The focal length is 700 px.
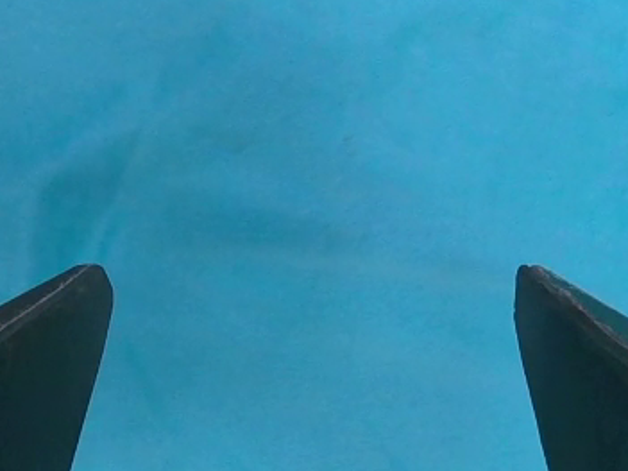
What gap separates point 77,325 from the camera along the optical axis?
5.27 inches

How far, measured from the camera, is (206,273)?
0.236 m

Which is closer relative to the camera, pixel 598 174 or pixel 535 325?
pixel 535 325

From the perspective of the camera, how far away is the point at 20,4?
20.6 cm

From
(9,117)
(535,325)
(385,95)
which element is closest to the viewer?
(535,325)

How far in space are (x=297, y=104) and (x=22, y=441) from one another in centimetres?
14.5

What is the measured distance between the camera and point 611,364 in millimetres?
96

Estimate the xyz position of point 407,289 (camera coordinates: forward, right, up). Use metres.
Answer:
(0.253, 0.034, -0.019)

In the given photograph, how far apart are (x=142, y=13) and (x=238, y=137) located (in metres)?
0.049

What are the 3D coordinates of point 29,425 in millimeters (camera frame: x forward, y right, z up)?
(115, -45, -29)

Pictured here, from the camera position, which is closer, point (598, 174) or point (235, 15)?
point (235, 15)

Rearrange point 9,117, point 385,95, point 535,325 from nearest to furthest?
1. point 535,325
2. point 9,117
3. point 385,95

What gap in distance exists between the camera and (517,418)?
10.80 inches

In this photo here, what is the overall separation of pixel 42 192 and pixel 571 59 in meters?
0.189

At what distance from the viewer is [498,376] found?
0.269 meters

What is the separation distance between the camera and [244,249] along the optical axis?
0.776ft

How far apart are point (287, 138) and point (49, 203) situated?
77mm

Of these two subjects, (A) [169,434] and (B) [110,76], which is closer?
(B) [110,76]

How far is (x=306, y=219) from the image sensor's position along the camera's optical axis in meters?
0.239

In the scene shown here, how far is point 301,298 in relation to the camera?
0.802 ft

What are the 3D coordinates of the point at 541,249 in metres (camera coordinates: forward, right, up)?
(0.262, 0.086, -0.005)

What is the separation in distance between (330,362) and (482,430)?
0.225 feet

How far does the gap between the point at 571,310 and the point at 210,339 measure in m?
0.150
